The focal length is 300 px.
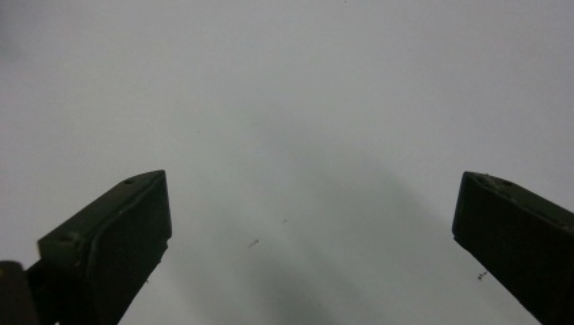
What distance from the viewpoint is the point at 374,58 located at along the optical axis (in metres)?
0.209

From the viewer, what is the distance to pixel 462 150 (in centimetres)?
17.6

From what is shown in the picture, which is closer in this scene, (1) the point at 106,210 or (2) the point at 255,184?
(1) the point at 106,210

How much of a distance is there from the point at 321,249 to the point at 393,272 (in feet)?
0.120

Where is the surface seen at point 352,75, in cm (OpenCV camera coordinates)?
(4.5, -6.0, 20.1)

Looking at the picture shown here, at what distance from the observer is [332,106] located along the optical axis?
7.43 inches

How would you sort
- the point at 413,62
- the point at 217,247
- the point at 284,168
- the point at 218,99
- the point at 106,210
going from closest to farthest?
the point at 106,210 → the point at 217,247 → the point at 284,168 → the point at 218,99 → the point at 413,62

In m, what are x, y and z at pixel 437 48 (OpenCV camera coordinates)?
(0.112, -0.084, 0.217)

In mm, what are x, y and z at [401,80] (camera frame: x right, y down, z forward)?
(79, -56, 201)

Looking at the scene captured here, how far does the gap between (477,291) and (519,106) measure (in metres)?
0.129

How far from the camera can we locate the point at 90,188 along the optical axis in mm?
158

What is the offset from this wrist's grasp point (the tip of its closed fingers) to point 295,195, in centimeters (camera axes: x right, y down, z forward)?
(-0.4, 1.2, 4.8)

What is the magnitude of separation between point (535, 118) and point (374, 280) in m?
0.154

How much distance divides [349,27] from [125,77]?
165 mm

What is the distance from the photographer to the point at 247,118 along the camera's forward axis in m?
0.182

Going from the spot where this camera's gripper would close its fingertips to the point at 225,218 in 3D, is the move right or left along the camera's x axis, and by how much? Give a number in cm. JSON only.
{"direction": "left", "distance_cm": 4.1}

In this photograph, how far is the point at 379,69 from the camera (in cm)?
20.4

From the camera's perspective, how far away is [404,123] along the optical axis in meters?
0.185

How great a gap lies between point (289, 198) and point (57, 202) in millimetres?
123

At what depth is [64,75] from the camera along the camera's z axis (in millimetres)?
194

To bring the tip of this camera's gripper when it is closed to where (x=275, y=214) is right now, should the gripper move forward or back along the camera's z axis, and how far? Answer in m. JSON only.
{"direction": "forward", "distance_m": 0.043}

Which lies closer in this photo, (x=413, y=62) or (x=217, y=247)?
(x=217, y=247)

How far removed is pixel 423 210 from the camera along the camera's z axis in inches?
6.24

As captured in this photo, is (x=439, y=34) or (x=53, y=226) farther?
(x=439, y=34)

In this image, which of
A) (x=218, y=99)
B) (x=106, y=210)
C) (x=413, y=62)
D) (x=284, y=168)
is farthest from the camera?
(x=413, y=62)

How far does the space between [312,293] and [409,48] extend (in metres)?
0.183

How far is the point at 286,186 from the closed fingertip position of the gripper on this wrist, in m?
0.051
